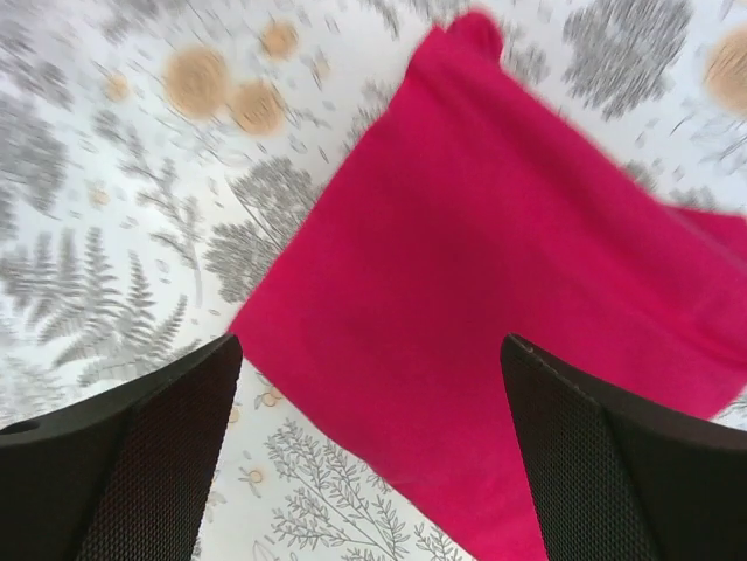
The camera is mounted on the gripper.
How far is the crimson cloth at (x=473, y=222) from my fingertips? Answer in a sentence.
Right now, the crimson cloth is 0.110 m from the gripper tips.
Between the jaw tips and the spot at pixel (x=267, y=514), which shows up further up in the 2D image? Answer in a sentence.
In the 2D image, the jaw tips appear further up.
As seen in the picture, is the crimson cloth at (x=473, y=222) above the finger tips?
Yes.
